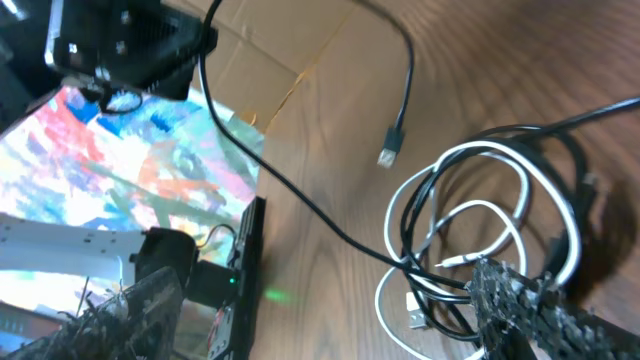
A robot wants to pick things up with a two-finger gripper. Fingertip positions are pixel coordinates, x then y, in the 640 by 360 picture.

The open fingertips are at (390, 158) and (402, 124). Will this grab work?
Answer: No

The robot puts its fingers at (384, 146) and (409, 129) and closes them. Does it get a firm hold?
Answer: Yes

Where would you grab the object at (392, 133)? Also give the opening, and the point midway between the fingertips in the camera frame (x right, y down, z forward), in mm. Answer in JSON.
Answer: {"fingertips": [[377, 154], [411, 145]], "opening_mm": 52, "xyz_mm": [81, -30, 345]}

